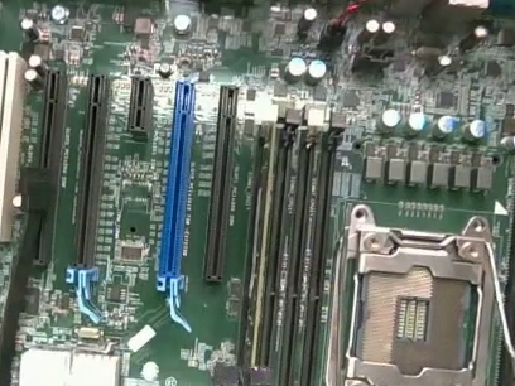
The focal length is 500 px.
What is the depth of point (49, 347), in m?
0.238
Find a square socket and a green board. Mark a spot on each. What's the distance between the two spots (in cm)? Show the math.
Square socket: pixel (419, 314), depth ≈ 23.6 cm
Green board: pixel (130, 194), depth ≈ 23.8 cm
Gap in the image plane ≈ 14.9 cm
Depth gap = 23.8 − 23.6 = 0.2 cm
Distance = √(gap in the image plane² + depth gap²) = √(14.9² + 0.2²) = 14.9 cm
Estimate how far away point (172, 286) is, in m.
0.223
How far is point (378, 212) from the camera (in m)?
0.238
